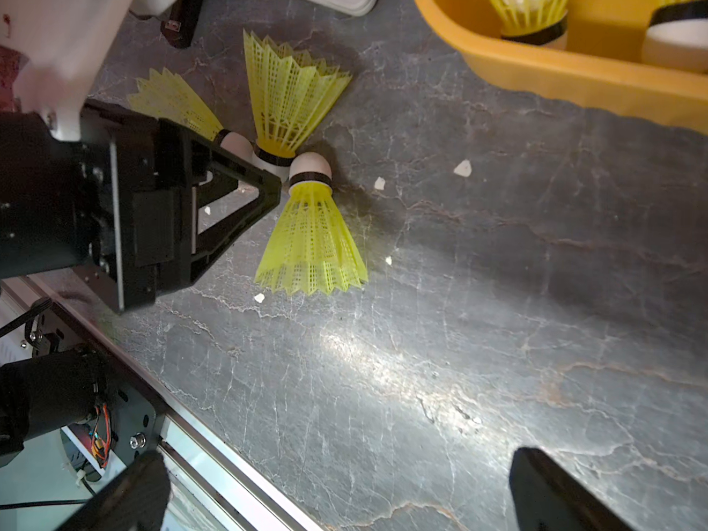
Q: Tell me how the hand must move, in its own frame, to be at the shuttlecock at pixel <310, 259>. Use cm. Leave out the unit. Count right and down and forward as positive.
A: -1.6, -0.4, +11.4
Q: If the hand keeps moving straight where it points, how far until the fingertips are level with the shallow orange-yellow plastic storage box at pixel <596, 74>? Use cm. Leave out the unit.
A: 6.7
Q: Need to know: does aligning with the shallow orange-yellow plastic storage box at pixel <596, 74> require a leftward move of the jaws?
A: No
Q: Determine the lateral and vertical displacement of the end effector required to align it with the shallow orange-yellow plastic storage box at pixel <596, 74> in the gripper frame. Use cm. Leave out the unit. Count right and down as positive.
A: +8.2, -8.8
